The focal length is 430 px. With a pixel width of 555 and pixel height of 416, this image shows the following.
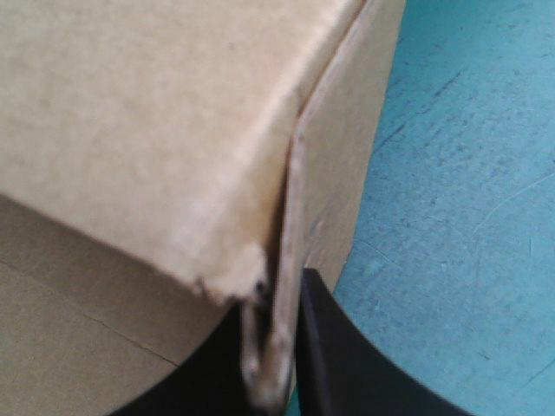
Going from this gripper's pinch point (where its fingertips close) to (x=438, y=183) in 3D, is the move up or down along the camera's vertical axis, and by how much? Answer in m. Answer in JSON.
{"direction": "up", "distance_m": 0.035}

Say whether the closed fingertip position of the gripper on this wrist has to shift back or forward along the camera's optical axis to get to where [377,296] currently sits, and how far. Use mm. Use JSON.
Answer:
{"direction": "forward", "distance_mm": 109}

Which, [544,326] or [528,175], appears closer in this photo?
[544,326]

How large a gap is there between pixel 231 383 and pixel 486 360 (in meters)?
0.192

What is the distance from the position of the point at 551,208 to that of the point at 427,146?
75 millimetres

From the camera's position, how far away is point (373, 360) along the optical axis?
7.6 cm

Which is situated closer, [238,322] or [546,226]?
[238,322]

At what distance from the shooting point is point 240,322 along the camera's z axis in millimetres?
89

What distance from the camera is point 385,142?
10.59 inches

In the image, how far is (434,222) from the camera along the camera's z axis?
9.63 inches

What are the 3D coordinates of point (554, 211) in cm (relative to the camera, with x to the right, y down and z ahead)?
(15.4, 1.3, 24.0)

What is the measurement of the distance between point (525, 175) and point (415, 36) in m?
0.119

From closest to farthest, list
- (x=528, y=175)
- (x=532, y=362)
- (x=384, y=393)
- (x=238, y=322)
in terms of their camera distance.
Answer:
(x=384, y=393), (x=238, y=322), (x=532, y=362), (x=528, y=175)

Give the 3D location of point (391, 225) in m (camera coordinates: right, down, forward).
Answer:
(0.066, 0.022, 0.246)

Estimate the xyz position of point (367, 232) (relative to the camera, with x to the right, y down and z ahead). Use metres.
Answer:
(0.052, 0.026, 0.246)

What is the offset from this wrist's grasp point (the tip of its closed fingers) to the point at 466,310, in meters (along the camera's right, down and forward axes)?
(0.097, 0.032, 0.102)

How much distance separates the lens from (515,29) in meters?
0.292

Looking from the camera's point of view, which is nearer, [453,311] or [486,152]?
[453,311]

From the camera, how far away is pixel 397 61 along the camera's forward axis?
11.53 inches

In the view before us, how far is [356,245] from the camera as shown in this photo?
24.4 cm

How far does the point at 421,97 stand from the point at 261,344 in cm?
23.7

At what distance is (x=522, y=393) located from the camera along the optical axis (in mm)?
207

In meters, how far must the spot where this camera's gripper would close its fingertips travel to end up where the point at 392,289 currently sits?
0.128

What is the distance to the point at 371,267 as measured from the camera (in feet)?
0.780

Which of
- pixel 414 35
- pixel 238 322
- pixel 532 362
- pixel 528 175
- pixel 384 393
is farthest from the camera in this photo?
pixel 414 35
